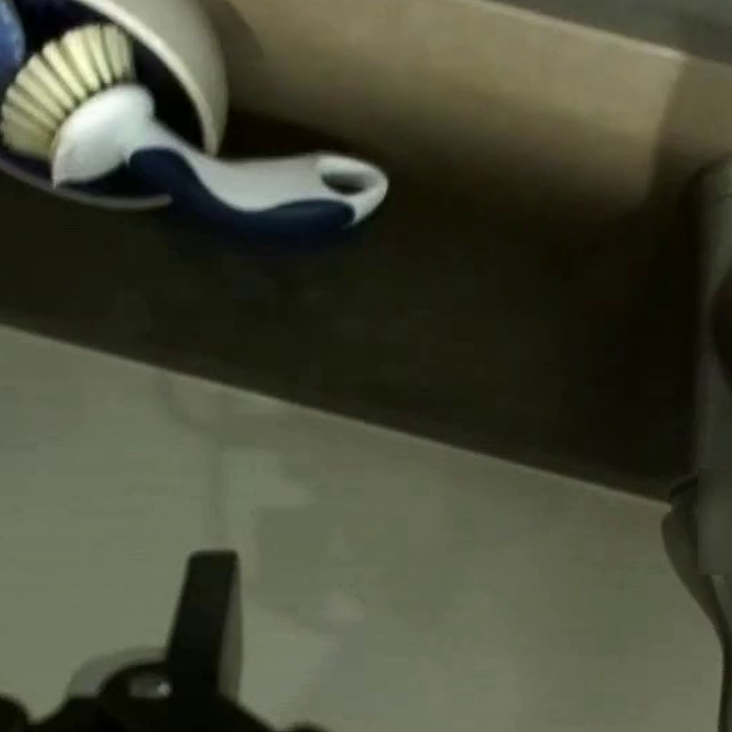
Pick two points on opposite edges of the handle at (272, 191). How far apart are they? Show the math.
Real size ≈ 10.2 cm
Opposite edges: (127, 165), (372, 210)
Size in the image = √((372 − 127)² + (210 − 165)²) = 249 px
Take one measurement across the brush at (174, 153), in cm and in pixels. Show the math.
Real size ≈ 13.7 cm
Opposite edges: (19, 70), (325, 235)
Size in the image = √((325 − 19)² + (235 − 70)²) = 348 px
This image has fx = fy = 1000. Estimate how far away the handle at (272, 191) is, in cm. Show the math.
Distance from the camera = focal length × real size / size in the image = 1000 × 10.2 / 249 = 41.0 cm
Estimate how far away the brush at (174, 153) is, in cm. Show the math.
Distance from the camera = focal length × real size / size in the image = 1000 × 13.7 / 348 = 39.4 cm
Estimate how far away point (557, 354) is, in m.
0.465
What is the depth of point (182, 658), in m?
0.125
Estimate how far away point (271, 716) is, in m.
0.428
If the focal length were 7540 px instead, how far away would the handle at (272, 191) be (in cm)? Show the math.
Distance from the camera = focal length × real size / size in the image = 7540 × 10.2 / 249 = 308.9 cm
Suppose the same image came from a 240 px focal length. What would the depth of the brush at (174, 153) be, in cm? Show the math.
Distance from the camera = focal length × real size / size in the image = 240 × 13.7 / 348 = 9.4 cm
